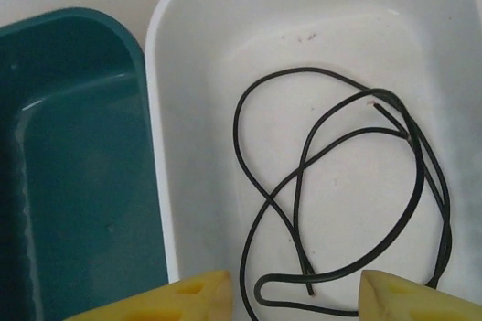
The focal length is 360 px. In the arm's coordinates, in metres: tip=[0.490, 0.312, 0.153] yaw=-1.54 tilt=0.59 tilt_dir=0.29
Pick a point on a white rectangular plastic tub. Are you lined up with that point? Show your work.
White rectangular plastic tub: pixel (393, 14)
Where the gripper would land: (330, 236)
Gap right in the picture ≈ 0.039 m
Gap up in the picture ≈ 0.135 m
Picture right, in the arm's axes = (cos(yaw), sin(yaw)) = (cos(-1.54), sin(-1.54)) = (0.031, -1.000)
Picture up, in the arm's axes = (-sin(yaw), cos(yaw)) = (1.000, 0.031)
Move = gap right × picture right + gap up × picture up = 0.039 × (0.031, -1.000) + 0.135 × (1.000, 0.031) = (0.136, -0.035) m
Target = tip + move = (0.490, 0.312) + (0.136, -0.035) = (0.626, 0.277) m
Length of the move = √(0.136² + (-0.035)²) = 0.140 m
Lined up (within 0.02 m)? 0.140 ≥ 0.02, so no
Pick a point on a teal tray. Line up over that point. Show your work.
Teal tray: pixel (82, 249)
Where the gripper would land: (330, 236)
Gap right in the picture ≈ -0.175 m
Gap up in the picture ≈ -0.015 m
Picture right, in the arm's axes = (cos(yaw), sin(yaw)) = (cos(-1.54), sin(-1.54)) = (0.031, -1.000)
Picture up, in the arm's axes = (-sin(yaw), cos(yaw)) = (1.000, 0.031)
Move = gap right × picture right + gap up × picture up = -0.175 × (0.031, -1.000) + (-0.015) × (1.000, 0.031) = (-0.020, 0.175) m
Target = tip + move = (0.490, 0.312) + (-0.020, 0.175) = (0.470, 0.487) m
Length of the move = √((-0.020)² + 0.175²) = 0.176 m
Lined up before the move (within 0.02 m)? 0.176 ≥ 0.02, so no
